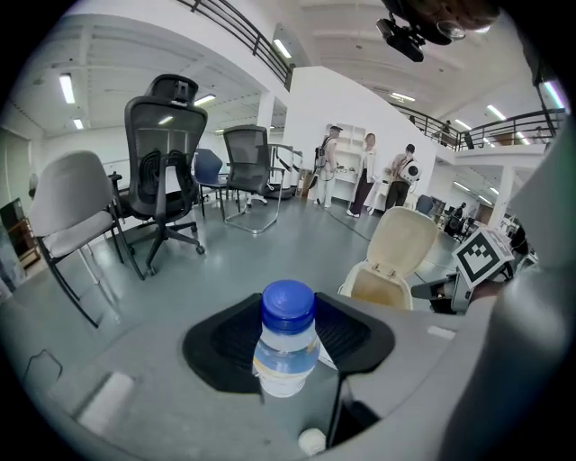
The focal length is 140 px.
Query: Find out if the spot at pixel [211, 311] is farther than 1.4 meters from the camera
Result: nope
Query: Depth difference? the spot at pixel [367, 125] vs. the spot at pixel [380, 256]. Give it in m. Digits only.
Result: 2.09
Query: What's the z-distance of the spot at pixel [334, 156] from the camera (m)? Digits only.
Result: 2.33
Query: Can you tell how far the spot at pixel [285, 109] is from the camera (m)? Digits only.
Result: 3.30
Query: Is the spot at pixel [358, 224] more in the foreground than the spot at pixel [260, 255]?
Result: nope
